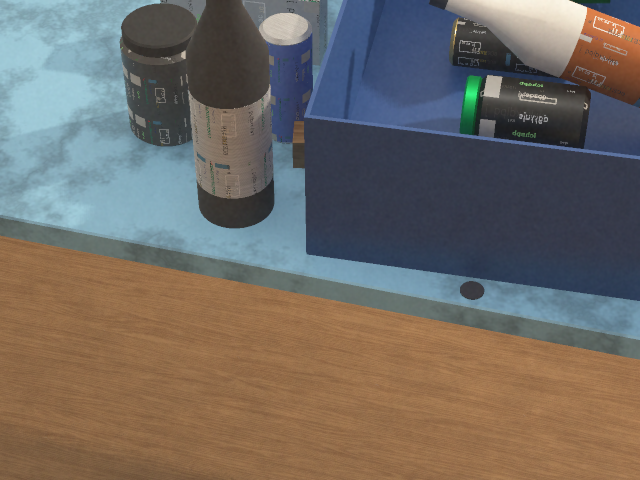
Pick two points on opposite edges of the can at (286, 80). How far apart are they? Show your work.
True size ≈ 13.9 cm
Endpoints: (284, 13), (289, 143)
Size in the image = √((289 − 284)² + (143 − 13)²) = 130 px
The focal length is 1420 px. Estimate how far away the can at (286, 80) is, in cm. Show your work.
Depth = focal length × true size / size in the image = 1420 × 13.9 / 130 = 151.8 cm
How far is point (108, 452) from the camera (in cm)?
238.2
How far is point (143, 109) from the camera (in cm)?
145.1
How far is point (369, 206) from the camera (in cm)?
131.0
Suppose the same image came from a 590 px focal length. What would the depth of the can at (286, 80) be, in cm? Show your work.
Depth = focal length × true size / size in the image = 590 × 13.9 / 130 = 63.1 cm
